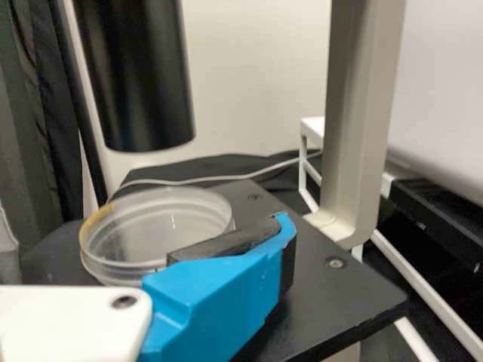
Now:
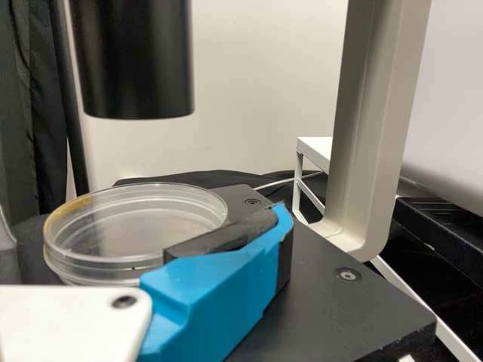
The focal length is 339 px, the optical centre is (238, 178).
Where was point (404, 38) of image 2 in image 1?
[379, 51]
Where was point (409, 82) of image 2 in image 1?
[386, 88]
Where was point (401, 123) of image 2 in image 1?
[382, 124]
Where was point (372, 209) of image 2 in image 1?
[360, 200]
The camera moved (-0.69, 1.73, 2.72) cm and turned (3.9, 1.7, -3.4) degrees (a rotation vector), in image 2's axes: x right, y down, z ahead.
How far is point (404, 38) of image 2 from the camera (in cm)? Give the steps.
Match in image 1: (379, 51)
Lens distortion: small
With the camera's turn undone = (379, 51) rotated by (-3.9, -1.7, 3.4) degrees = (371, 86)
Disparity in y = 86 − 38 = 48 px
Pixels from centre = 86 − 178 = -92 px
Depth = (focal length × move down − pixels from centre × move ahead) / disparity = (339 × 1.73 − (-92) × 2.72) / 48 = (586.47 − (-250.24)) / 48 = 836.71 / 48 = 17.4 cm
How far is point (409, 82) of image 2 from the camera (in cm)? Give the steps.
Match in image 1: (386, 88)
Lens distortion: small
With the camera's turn undone = (386, 88) rotated by (-3.9, -1.7, 3.4) degrees = (376, 122)
Disparity in y = 122 − 82 = 40 px
Pixels from centre = 122 − 178 = -56 px
Depth = (focal length × move down − pixels from centre × move ahead) / disparity = (339 × 1.73 − (-56) × 2.72) / 40 = (586.47 − (-152.32)) / 40 = 738.79 / 40 = 18.5 cm
